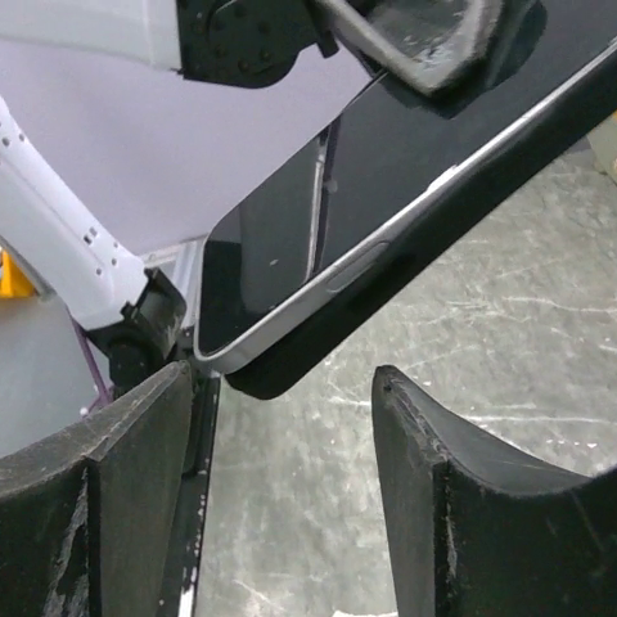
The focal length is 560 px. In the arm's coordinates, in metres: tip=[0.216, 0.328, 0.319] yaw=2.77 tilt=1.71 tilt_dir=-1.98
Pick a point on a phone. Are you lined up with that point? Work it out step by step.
Phone: at (428, 160)
Going straight down, the gripper lands at: (282, 376)
Gap right in the picture ≈ 0.047 m
Gap up in the picture ≈ 0.014 m
Picture right, in the arm's axes = (cos(yaw), sin(yaw)) = (cos(2.77), sin(2.77)) = (-0.932, 0.363)
Picture up, in the arm's axes = (-sin(yaw), cos(yaw)) = (-0.363, -0.932)
Move = gap right × picture right + gap up × picture up = 0.047 × (-0.932, 0.363) + 0.014 × (-0.363, -0.932) = (-0.049, 0.004) m
Target = tip + move = (0.216, 0.328) + (-0.049, 0.004) = (0.167, 0.332) m
Distance to move = √((-0.049)² + 0.004²) = 0.049 m
Lined up (within 0.02 m)? 0.049 ≥ 0.02, so no
